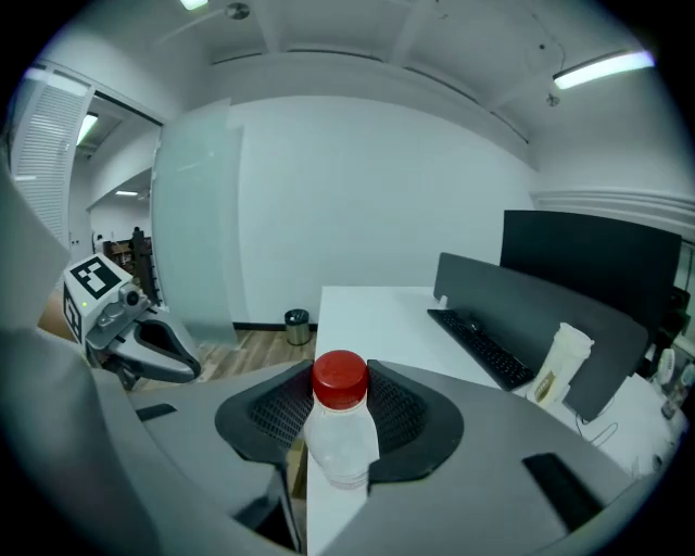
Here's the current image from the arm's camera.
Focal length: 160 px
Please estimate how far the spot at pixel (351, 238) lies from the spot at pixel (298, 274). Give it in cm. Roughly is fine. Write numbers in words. sixty-two centimetres
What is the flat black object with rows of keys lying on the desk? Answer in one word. Keyboard
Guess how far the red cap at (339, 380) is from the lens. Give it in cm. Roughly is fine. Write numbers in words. nine centimetres
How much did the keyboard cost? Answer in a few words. Can't tell from the photo.
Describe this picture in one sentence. A gripper holds a small container in an office with a white desk, a keyboard, a dark monitor and a second gripper device off to the left.
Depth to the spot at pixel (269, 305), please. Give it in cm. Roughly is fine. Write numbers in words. one hundred sixty-two centimetres
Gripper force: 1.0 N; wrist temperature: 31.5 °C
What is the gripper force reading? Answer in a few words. 1.0 N
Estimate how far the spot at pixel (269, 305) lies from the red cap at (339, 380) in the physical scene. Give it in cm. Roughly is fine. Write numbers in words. one hundred seventy-four centimetres
